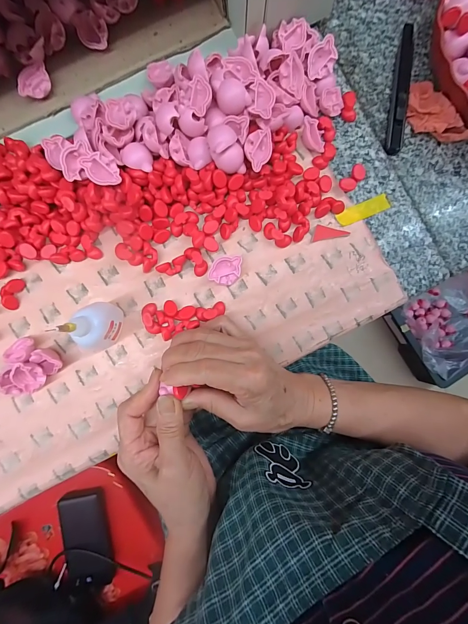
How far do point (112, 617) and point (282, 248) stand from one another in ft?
2.233

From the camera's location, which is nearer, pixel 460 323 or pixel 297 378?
pixel 297 378

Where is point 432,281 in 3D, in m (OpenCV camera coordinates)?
(0.214, -0.033, 0.333)

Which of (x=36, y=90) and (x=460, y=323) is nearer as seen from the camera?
(x=36, y=90)

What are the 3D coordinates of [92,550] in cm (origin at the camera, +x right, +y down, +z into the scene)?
(-24.7, 41.7, 53.8)

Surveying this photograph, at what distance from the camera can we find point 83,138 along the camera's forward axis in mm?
288

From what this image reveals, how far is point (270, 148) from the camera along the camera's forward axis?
0.995 feet

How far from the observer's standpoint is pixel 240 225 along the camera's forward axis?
32.9cm

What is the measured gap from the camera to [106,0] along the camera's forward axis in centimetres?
30.8

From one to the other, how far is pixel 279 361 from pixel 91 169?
26.0cm

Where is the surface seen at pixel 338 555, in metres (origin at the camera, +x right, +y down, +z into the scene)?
(0.063, 0.147, 0.186)

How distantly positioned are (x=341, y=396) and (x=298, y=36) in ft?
1.217

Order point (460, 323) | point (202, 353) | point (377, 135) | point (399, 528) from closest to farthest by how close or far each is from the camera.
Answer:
1. point (399, 528)
2. point (202, 353)
3. point (377, 135)
4. point (460, 323)

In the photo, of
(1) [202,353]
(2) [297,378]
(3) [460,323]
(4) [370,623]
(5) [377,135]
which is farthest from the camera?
(3) [460,323]

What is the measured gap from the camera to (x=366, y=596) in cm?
17.3

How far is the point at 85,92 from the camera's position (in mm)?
323

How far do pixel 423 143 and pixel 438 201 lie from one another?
6.8cm

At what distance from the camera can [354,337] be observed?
3.641 feet

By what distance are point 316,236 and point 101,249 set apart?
22.8 cm

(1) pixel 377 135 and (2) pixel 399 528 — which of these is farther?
(1) pixel 377 135

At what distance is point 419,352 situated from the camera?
0.944 meters

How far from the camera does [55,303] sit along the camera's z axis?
319 millimetres

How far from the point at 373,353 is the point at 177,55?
1033mm
